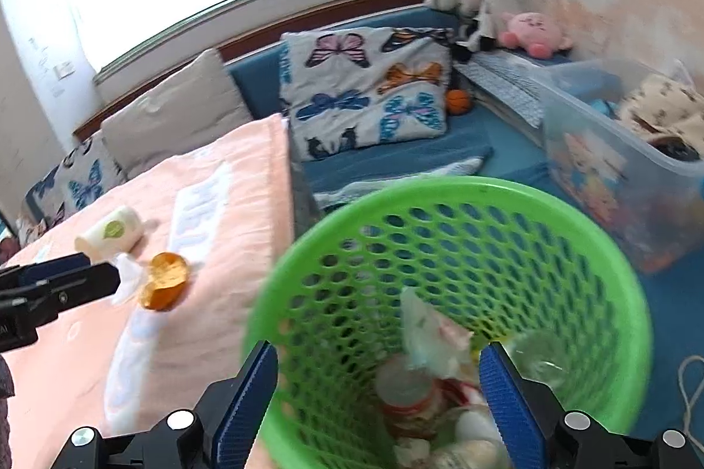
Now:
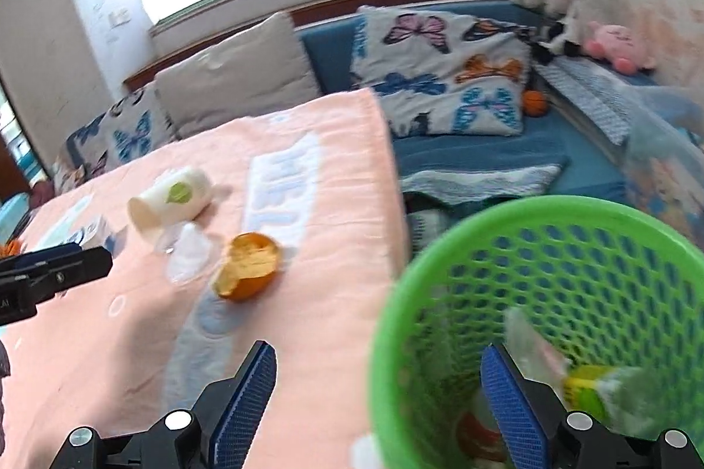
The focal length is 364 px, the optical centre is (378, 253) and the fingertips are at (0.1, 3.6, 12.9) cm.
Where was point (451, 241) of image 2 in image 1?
[325, 228]
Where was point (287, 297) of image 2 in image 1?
[193, 301]
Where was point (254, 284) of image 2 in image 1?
[168, 294]
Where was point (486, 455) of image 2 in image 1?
[406, 433]
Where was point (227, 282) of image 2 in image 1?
[147, 295]
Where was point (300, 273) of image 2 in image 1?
[204, 281]
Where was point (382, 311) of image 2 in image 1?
[258, 299]
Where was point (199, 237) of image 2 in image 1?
[132, 264]
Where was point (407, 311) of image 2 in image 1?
[280, 296]
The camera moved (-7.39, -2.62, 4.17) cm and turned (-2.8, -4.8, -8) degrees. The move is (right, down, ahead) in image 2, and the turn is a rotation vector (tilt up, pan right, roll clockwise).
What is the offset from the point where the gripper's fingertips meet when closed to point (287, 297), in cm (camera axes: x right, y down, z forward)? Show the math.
Match in image 1: (193, 301)
Lens distortion: too large to triangulate
Depth ≈ 26.1 cm
Right of the camera ≈ -6.7 cm
Down from the camera ≈ 3.2 cm
Offset = (right, down, depth) − fingertips = (-6.7, 3.2, 26.1) − (0.1, 3.6, 12.9) = (-6.8, -0.4, 13.2) cm
Would the fingertips close on that exact spot? no
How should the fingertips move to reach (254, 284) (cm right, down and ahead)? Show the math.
Match in image 1: (168, 294)
Lens distortion: too large to triangulate
Depth ≈ 26.0 cm
Right of the camera ≈ -9.2 cm
Down from the camera ≈ 2.3 cm
Offset = (right, down, depth) − fingertips = (-9.2, 2.3, 26.0) − (0.1, 3.6, 12.9) = (-9.3, -1.3, 13.1) cm
Would the fingertips close on that exact spot? no
